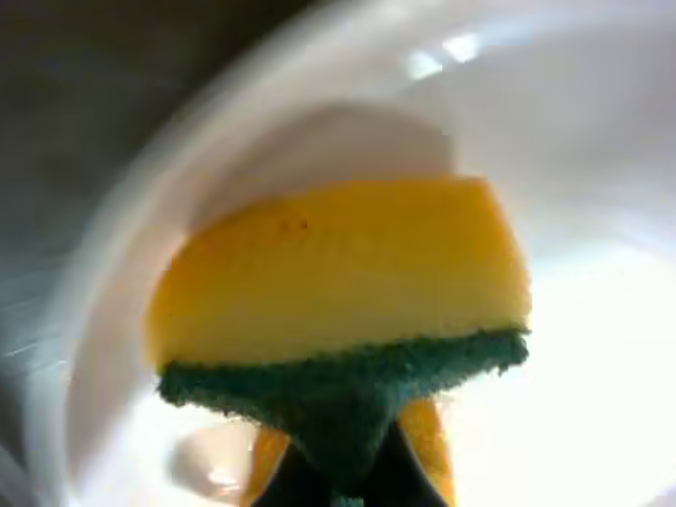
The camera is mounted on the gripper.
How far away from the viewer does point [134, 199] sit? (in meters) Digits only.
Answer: 0.077
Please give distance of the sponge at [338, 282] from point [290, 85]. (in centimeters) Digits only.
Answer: 3.0
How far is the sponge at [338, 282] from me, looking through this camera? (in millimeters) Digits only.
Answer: 69
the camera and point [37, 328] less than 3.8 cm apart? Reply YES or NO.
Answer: NO.
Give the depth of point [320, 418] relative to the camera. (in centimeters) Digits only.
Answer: 6.8
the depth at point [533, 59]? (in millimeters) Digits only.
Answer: 66
